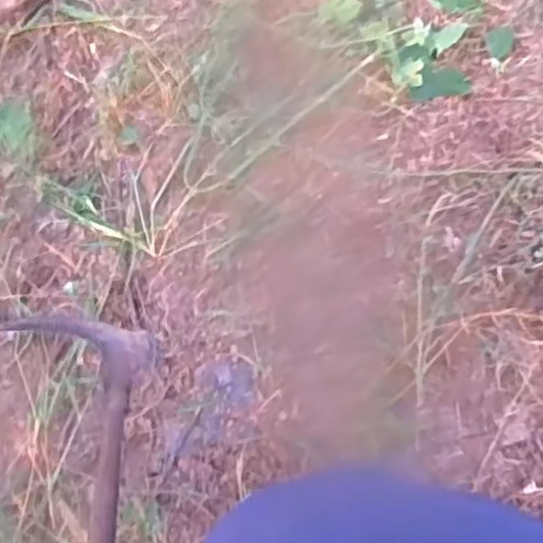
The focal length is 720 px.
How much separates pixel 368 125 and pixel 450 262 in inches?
11.97

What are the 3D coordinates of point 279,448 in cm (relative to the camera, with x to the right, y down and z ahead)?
(1.4, 32.4, 133.0)

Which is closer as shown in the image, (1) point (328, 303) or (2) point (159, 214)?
(1) point (328, 303)

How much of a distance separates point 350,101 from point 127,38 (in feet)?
1.525

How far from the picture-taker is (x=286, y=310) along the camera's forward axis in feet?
4.267

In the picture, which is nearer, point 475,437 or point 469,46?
point 475,437

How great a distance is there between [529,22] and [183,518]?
3.901ft

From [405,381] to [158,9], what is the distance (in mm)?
903

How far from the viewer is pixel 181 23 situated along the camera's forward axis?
1.463 metres

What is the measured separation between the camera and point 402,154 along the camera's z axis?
1439mm

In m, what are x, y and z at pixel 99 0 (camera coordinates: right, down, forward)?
(-0.359, -0.567, 1.487)

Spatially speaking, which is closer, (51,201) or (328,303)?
(328,303)

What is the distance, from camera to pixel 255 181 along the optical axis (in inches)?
54.89

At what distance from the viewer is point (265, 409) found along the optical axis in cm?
133.2

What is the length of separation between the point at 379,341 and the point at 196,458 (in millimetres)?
397

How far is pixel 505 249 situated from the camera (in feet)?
4.454

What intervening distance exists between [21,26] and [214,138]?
456 millimetres

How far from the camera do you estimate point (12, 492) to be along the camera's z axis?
49.38 inches

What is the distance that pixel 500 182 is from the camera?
1.373 m

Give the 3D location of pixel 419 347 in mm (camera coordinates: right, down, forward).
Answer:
(269, 138, 1319)

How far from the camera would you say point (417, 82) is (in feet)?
4.805
